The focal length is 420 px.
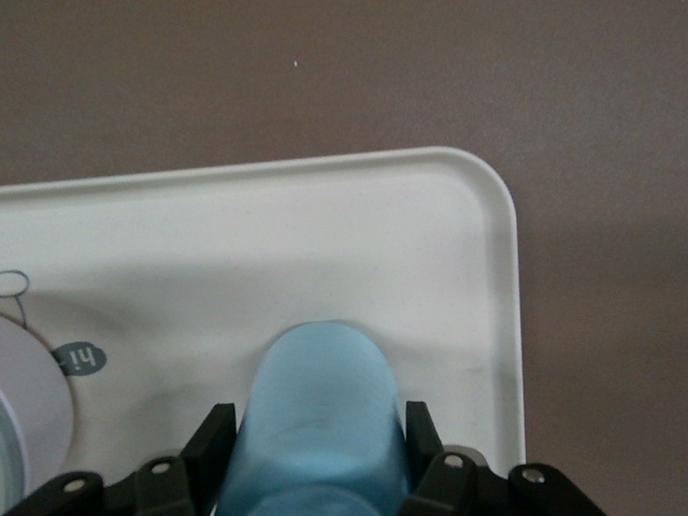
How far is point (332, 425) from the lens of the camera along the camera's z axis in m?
0.123

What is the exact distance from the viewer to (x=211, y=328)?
0.614ft

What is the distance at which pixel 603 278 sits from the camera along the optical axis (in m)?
0.193

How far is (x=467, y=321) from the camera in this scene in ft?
0.624

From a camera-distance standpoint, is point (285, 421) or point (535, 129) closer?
point (285, 421)

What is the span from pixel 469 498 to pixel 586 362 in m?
0.133

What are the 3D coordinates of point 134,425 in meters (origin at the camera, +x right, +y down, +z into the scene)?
(-0.098, 0.075, 0.191)

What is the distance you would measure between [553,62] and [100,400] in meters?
0.252

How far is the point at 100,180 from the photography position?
0.576ft

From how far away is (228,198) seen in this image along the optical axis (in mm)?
181

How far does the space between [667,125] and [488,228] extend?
0.306 feet

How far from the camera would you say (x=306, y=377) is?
5.83 inches

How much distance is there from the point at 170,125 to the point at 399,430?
15.3cm

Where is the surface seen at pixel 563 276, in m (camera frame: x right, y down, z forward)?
(0.100, 0.007, 0.192)

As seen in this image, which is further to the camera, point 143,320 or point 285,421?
point 143,320

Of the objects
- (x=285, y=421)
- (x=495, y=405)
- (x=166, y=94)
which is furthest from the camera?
(x=495, y=405)

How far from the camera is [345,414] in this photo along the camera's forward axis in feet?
0.425
